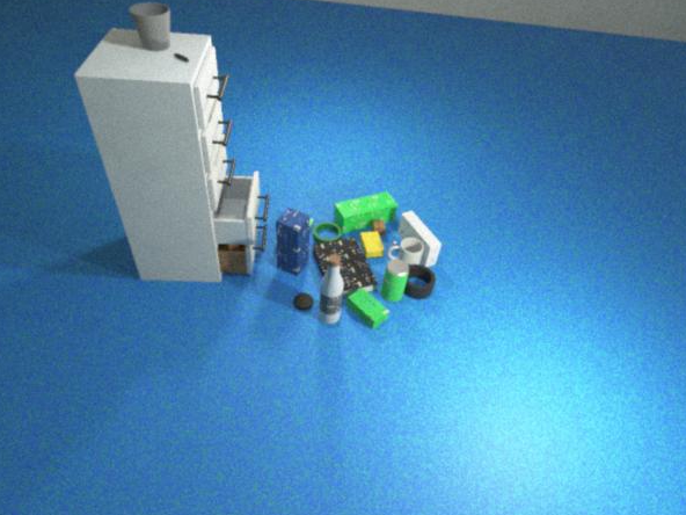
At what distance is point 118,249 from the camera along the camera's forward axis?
1.49 metres

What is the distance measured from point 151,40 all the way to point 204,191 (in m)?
0.35

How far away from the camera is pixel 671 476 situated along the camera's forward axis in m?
1.11

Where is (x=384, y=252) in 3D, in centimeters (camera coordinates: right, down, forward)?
(13.5, -1.7, 157.4)

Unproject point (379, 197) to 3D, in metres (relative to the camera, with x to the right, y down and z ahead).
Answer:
(0.127, -0.205, 1.660)

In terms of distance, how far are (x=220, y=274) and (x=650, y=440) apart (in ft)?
3.99

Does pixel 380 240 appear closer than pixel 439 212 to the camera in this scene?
Yes

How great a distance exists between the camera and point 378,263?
153.4 centimetres

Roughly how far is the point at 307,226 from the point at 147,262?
1.515 feet

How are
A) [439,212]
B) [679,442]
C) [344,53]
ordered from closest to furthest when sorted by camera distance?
[679,442] < [439,212] < [344,53]

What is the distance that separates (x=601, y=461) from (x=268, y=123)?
170.5cm

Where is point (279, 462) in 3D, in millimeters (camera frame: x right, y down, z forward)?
(-140, 457, 1069)

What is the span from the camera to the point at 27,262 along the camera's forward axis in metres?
1.42

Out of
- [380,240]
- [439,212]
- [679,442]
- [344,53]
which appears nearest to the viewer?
[679,442]

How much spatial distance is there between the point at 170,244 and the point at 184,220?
0.10 m

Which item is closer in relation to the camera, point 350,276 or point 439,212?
point 350,276

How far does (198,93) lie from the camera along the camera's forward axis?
40.82 inches

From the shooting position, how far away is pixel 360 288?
55.98 inches

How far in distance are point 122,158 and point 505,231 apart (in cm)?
124.0

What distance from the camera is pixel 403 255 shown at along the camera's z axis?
1479mm

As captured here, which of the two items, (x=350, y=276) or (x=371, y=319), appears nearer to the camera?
(x=371, y=319)

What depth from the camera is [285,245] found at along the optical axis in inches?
55.04

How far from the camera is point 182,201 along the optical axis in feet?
3.98
